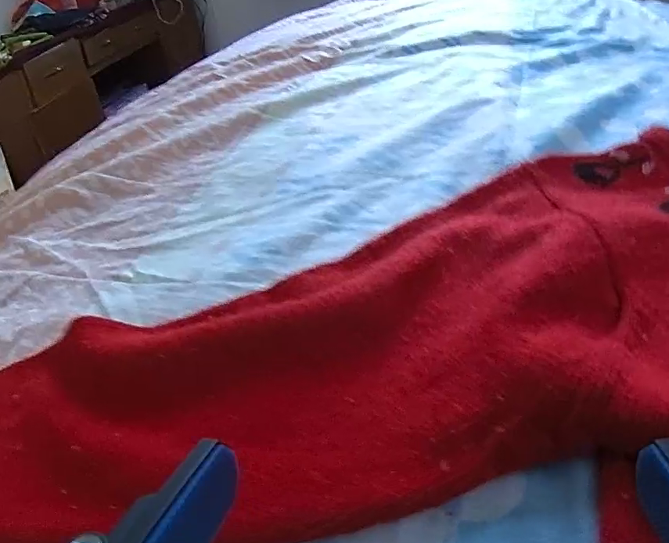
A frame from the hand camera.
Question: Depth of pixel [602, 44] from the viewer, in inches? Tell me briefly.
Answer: 19.7 inches or so.

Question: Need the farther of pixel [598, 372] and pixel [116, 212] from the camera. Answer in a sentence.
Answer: That's pixel [116, 212].

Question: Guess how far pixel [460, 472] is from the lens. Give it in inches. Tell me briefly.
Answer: 5.2 inches from the camera.

